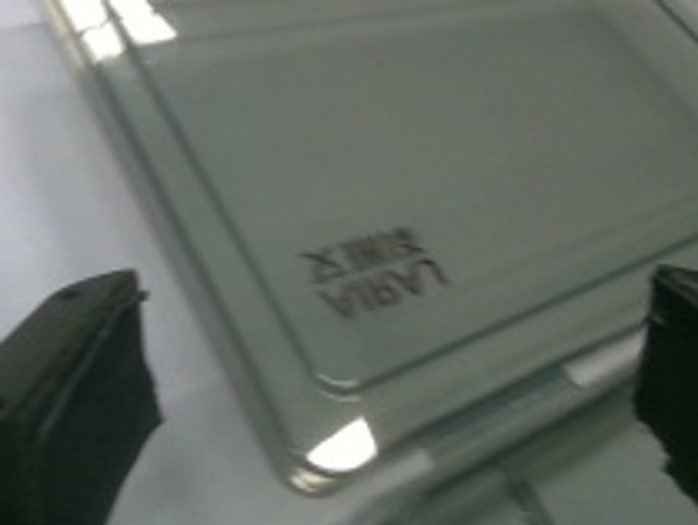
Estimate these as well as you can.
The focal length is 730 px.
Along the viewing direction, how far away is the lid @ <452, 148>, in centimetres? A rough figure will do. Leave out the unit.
19

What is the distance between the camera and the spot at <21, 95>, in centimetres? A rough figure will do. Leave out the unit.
16

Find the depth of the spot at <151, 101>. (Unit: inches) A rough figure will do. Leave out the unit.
7

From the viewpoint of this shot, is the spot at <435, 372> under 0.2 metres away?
Yep.

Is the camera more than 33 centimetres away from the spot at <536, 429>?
Nope.

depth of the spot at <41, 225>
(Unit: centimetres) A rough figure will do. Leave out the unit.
14

